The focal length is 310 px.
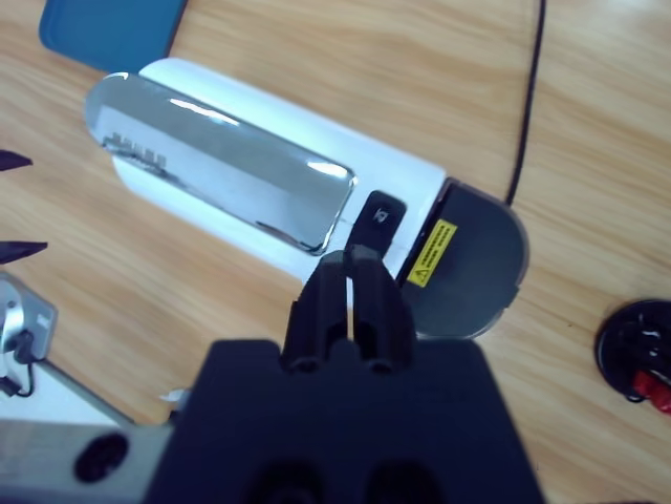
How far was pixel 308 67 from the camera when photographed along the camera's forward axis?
0.38 meters

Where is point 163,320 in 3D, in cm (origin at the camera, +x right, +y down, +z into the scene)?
(-26.4, 7.9, 45.4)

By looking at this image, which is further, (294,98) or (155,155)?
(294,98)

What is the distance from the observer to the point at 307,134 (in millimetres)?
170

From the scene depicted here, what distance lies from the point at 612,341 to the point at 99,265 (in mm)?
680

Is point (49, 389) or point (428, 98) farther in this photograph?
point (49, 389)

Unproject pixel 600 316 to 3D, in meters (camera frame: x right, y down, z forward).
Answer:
(0.281, 0.055, 0.339)

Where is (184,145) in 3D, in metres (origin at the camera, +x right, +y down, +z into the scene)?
(-0.089, -0.067, 0.172)

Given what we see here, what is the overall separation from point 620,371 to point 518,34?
0.38 m

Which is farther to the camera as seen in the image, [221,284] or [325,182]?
[221,284]

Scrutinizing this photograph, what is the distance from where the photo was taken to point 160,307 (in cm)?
45.2

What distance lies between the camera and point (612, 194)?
0.32 meters

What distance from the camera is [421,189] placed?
6.24 inches

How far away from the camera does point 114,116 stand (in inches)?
7.03

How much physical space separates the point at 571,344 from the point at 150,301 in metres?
0.55

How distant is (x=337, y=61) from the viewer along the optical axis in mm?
368

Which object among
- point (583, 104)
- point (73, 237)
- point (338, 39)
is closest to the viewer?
point (583, 104)

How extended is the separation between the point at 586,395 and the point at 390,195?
366 millimetres

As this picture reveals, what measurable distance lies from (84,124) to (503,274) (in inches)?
23.02

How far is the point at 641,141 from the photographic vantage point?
313 millimetres

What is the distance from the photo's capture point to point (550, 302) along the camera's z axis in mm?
348

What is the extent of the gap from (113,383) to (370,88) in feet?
1.86

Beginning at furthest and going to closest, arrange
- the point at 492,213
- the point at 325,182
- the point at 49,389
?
the point at 49,389
the point at 492,213
the point at 325,182
